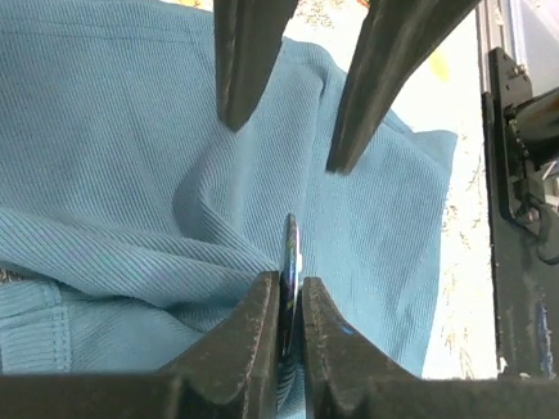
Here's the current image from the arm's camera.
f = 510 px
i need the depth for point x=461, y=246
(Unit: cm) Its depth is about 36.2 centimeters.
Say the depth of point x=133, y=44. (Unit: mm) The camera is 235 millimeters from point x=133, y=44.
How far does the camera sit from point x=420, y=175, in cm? Looks like 29.4 centimeters.
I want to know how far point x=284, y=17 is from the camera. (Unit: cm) Roughly 12.5 centimeters from the viewpoint.
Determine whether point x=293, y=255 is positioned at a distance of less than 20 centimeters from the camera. Yes.
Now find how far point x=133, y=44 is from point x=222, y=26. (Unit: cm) It's about 14.3 centimeters.
